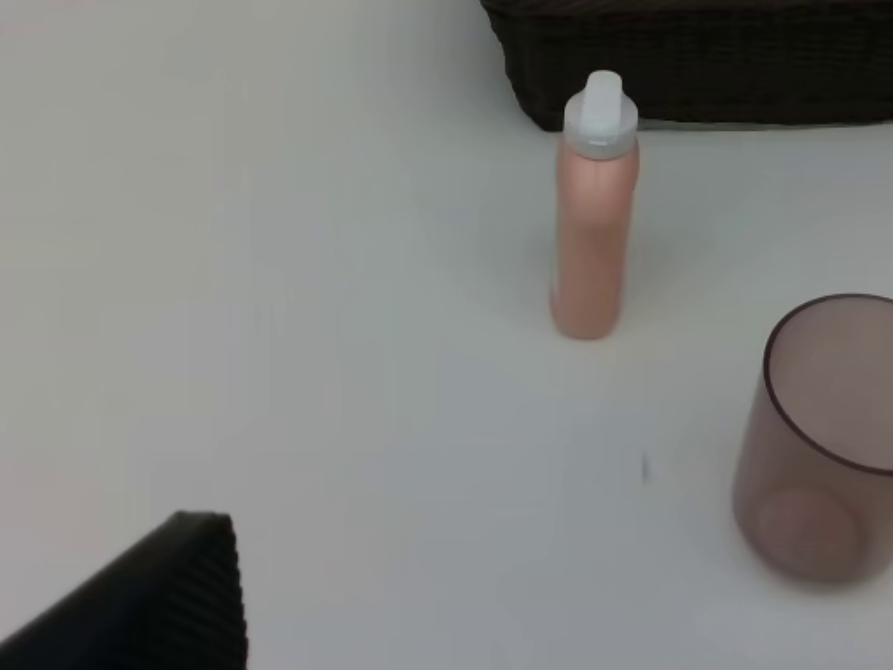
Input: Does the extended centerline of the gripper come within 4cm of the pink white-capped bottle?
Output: No.
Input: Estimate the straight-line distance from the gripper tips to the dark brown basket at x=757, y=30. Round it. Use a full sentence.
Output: Distance from the claw tips to the dark brown basket is estimated at 41cm.
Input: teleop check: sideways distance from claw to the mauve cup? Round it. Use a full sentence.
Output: Lining my fingers up with the mauve cup takes a sideways move of 11cm right.
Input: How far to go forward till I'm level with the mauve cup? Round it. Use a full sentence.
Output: The forward offset of the mauve cup from the gripper's fingertips along the tool axis is 24cm.
